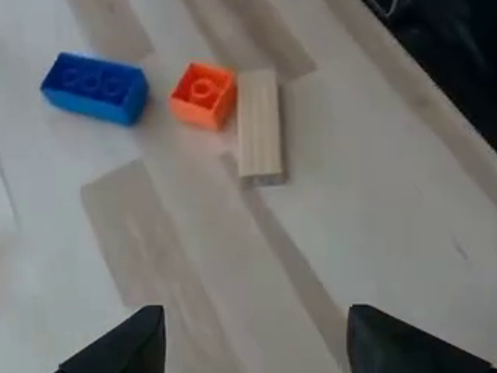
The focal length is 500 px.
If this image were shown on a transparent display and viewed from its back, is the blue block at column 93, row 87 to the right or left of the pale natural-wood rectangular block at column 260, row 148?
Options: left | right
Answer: right
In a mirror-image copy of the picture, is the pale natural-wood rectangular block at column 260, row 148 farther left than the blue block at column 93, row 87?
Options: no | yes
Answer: yes
